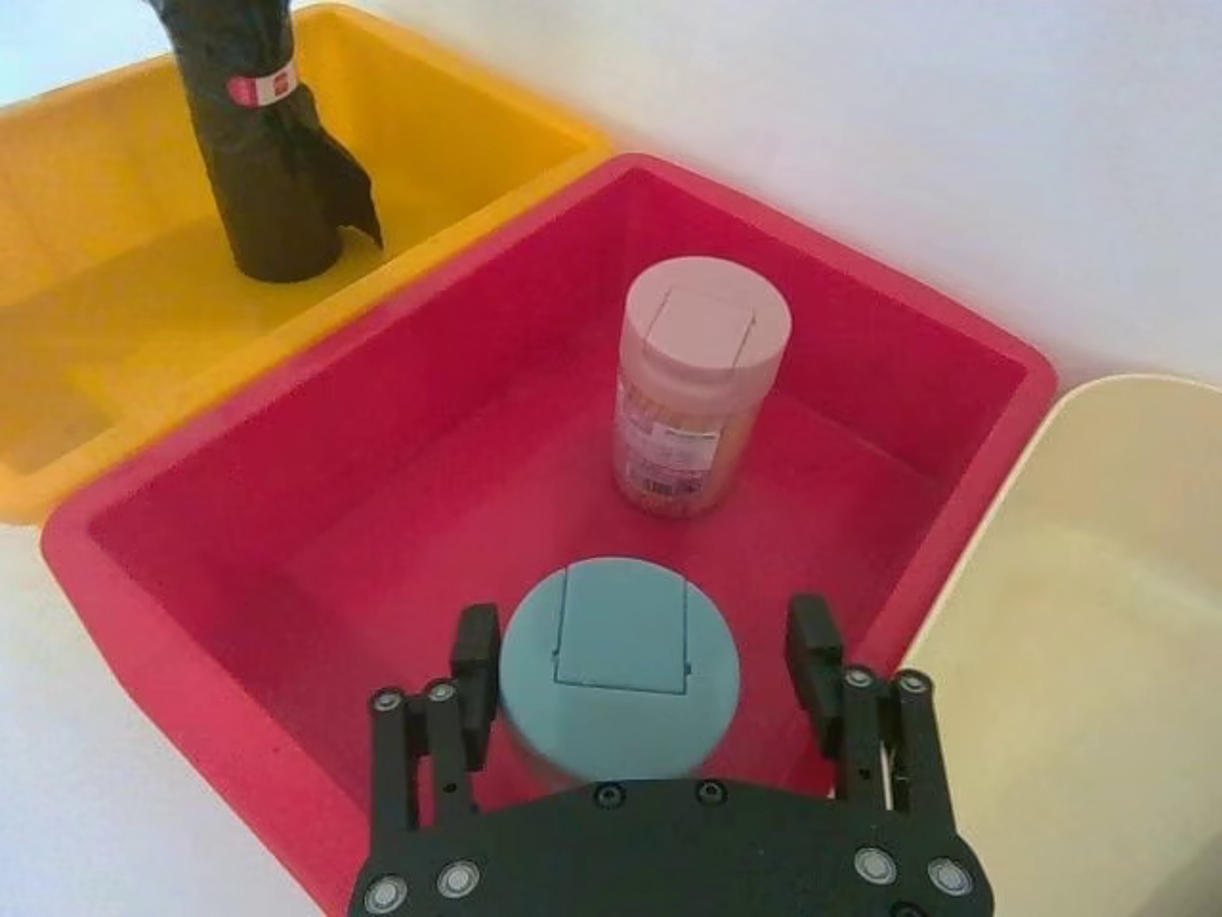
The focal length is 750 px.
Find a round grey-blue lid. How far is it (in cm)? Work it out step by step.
Location: (617, 654)
Opposite edges: (501, 669), (737, 669)
Size in pixels = 737 - 501 = 236 px
True size ≈ 5.0 cm
Distance from the camera = focal length × true size / size in pixels = 750 × 5.0 / 236 = 15.9 cm
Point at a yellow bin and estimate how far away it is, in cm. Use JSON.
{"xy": [134, 323], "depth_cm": 31.0}
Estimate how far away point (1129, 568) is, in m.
0.273
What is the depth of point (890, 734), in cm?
13.7
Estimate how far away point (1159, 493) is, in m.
0.256
